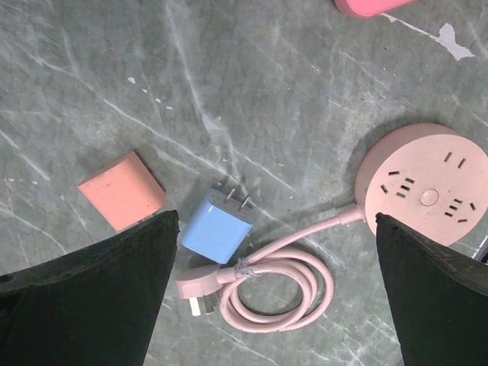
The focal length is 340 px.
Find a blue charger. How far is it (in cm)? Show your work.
Position in the image: (219, 225)
Endpoints: (200, 254), (235, 201)
Size in pixels = √((235 - 200)² + (254 - 201)²) = 64 px
True size ≈ 4.8 cm
Depth = focal length × true size / size in pixels = 340 × 4.8 / 64 = 25.5 cm
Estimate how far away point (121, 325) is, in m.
0.10
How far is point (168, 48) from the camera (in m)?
0.23
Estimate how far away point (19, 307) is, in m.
0.06
